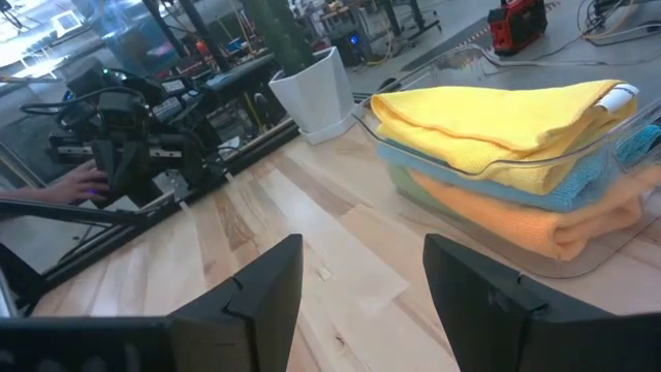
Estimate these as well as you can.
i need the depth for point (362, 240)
35.9 cm
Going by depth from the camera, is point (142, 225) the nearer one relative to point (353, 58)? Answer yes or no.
Yes
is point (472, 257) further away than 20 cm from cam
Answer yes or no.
No
